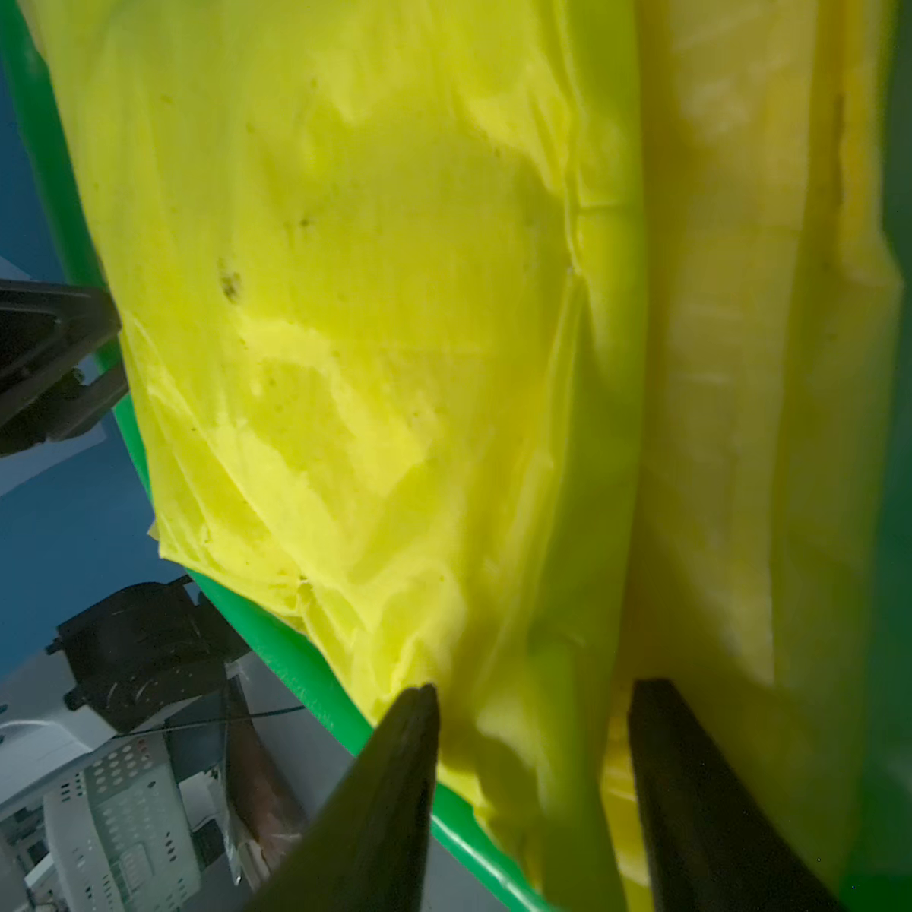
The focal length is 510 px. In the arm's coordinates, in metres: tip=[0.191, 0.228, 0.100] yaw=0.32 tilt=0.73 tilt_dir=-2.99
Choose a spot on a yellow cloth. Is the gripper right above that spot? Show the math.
Yellow cloth: pixel (358, 175)
Where the gripper would land: (522, 734)
Error right in the picture: about -0.038 m
Error up in the picture: about 0.091 m
Picture right, in the arm's axes = (cos(yaw), sin(yaw)) = (cos(0.32), sin(0.32)) = (0.949, 0.315)
Picture up, in the arm's axes = (-sin(yaw), cos(yaw)) = (-0.315, 0.949)
Move = error right * picture right + error up * picture up = -0.038 * (0.949, 0.315) + 0.091 * (-0.315, 0.949) = (-0.065, 0.074) m
New position = tip + move = (0.191, 0.228) + (-0.065, 0.074) = (0.126, 0.302) m
Distance to move = sqrt((-0.065)^2 + 0.074^2) = 0.098 m
Lined up (within 0.02 m)? 0.098 >= 0.02, so no
